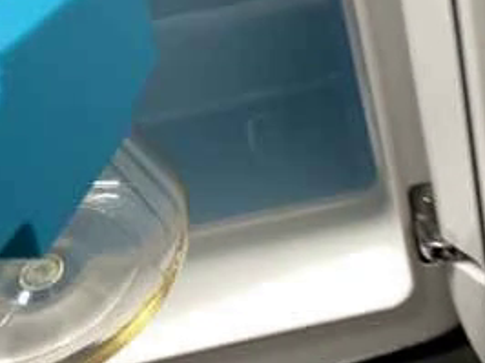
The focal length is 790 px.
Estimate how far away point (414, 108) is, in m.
0.264
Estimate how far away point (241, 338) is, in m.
0.302
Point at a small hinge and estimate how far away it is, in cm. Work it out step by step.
Location: (434, 248)
Opposite edges: (410, 192), (446, 261)
Span in the image = √((446 − 410)² + (261 − 192)²) = 78 px
True span ≈ 2.7 cm
Distance = focal length × true span / span in the image = 790 × 2.7 / 78 = 27.3 cm
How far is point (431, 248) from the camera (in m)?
0.274
